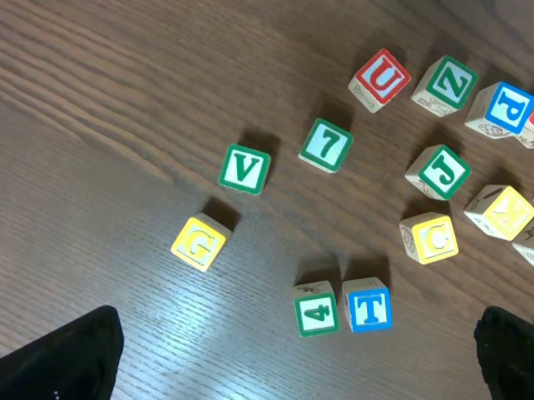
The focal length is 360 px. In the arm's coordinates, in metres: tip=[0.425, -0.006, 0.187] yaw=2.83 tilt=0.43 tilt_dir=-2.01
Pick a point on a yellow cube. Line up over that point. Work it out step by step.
Yellow cube: at (203, 237)
Where the gripper would land: (280, 234)
Offset right in the picture ~ -0.055 m
Offset up in the picture ~ 0.002 m
Picture right, in the arm's axes = (cos(yaw), sin(yaw)) = (cos(2.83), sin(2.83)) = (-0.952, 0.307)
Picture up, in the arm's axes = (-sin(yaw), cos(yaw)) = (-0.307, -0.952)
Move = offset right * picture right + offset up * picture up = -0.055 * (-0.952, 0.307) + 0.002 * (-0.307, -0.952) = (0.052, -0.019) m
Goal = tip + move = (0.425, -0.006) + (0.052, -0.019) = (0.477, -0.025) m
Length of the move = sqrt(0.052**2 + (-0.019)**2) = 0.055 m
Lined up already (within 0.02 m)? 0.055 >= 0.02, so no
